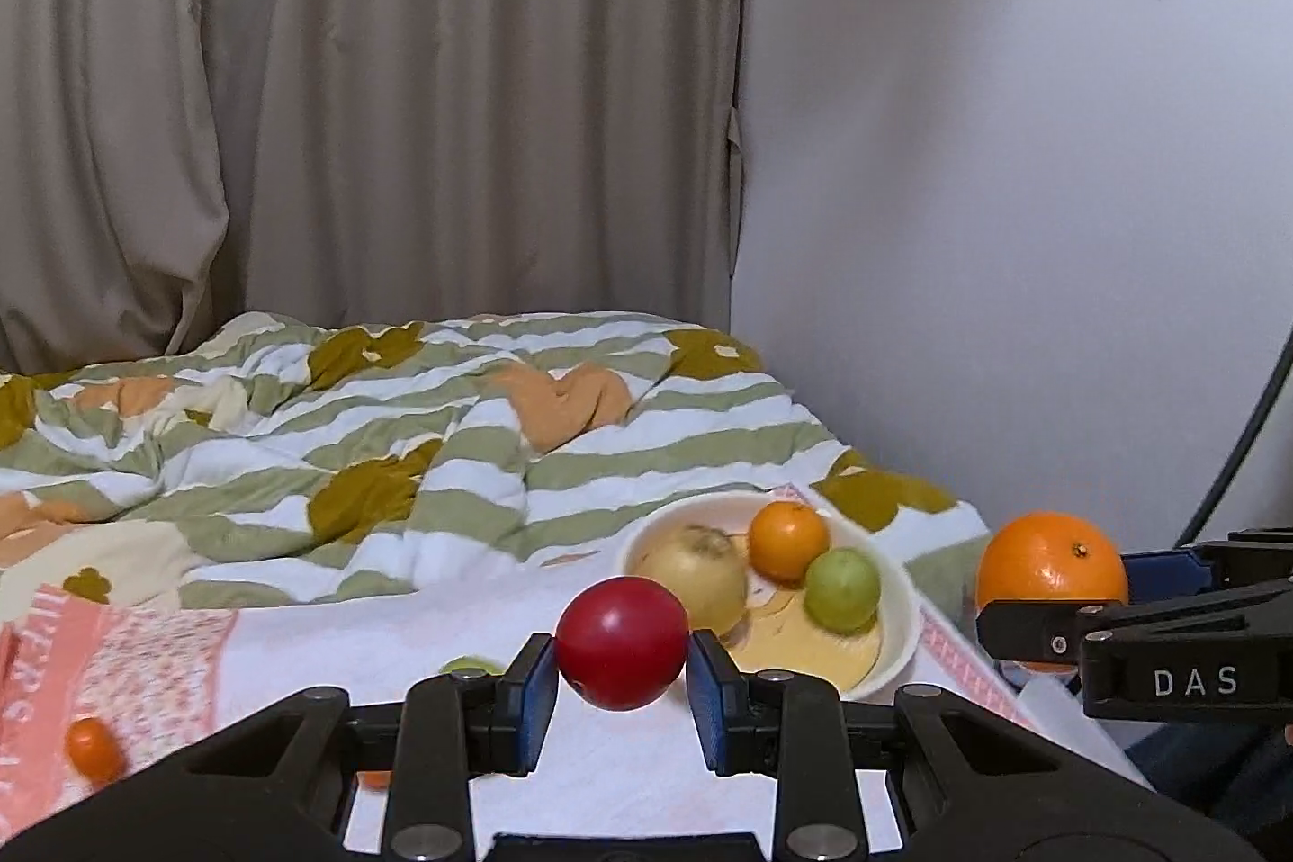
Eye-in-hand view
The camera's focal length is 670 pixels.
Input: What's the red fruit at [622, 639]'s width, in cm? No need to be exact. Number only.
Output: 3
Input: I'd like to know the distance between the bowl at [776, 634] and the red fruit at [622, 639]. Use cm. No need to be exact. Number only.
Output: 30
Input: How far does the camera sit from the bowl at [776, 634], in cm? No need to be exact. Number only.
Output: 42
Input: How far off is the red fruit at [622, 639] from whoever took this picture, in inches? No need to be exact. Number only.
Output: 6
